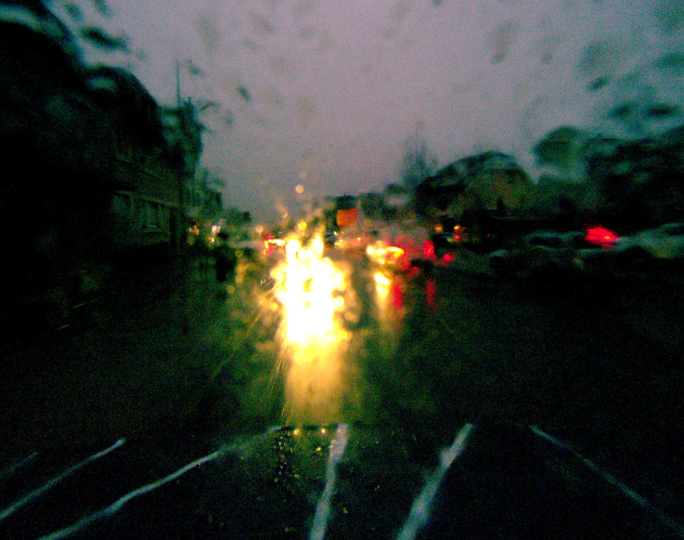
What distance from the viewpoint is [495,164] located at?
44151 millimetres

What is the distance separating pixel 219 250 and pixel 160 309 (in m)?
3.68

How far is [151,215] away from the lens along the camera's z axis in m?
19.9

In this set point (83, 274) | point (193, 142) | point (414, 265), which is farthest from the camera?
point (414, 265)

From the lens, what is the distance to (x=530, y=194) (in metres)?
46.7

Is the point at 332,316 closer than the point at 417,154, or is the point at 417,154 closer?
the point at 332,316

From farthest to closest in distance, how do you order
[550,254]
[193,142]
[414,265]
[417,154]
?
[417,154], [414,265], [550,254], [193,142]

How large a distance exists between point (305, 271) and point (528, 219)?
105 feet

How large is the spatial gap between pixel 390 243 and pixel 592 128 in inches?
296

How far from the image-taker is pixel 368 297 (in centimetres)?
955

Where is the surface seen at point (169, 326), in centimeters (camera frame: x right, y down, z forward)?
(-315, 102, 693)

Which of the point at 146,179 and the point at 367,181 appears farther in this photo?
the point at 367,181

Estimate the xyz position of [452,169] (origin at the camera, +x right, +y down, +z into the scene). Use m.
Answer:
(14.47, -13.12, 47.63)

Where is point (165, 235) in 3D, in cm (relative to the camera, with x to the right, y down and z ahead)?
(-1035, -206, 2168)

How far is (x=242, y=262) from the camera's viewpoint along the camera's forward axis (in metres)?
17.3

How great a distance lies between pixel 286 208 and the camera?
240 ft

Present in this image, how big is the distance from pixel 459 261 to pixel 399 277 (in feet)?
21.6

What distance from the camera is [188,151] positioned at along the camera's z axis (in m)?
5.70

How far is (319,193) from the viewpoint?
37.9 meters

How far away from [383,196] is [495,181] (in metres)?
28.0

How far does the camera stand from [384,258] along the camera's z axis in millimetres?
15135

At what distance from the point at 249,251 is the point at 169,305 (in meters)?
8.75
